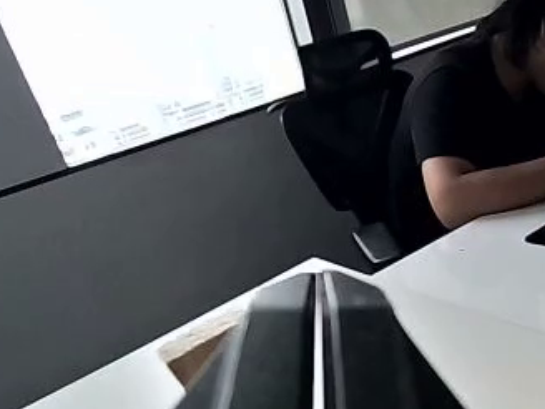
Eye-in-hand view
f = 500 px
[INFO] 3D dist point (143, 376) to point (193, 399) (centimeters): 59.6
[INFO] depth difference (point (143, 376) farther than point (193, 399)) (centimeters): 54.6
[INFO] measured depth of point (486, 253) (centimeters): 63.4
